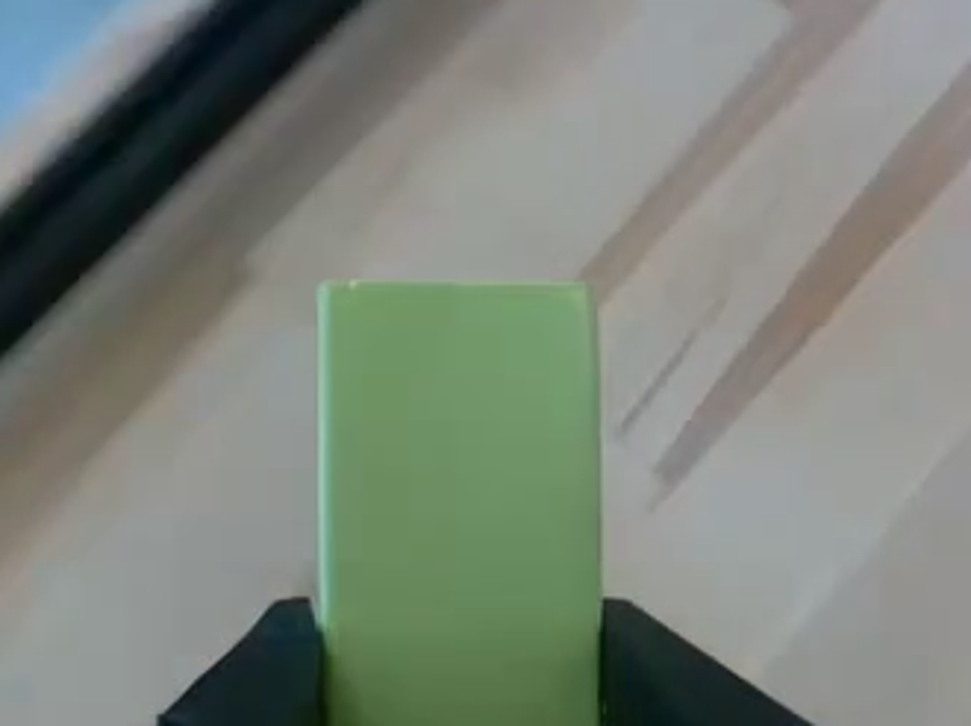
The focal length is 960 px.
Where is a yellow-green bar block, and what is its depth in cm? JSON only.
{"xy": [463, 524], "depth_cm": 9.8}
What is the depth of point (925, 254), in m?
0.24
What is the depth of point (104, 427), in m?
0.23
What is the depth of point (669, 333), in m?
0.23
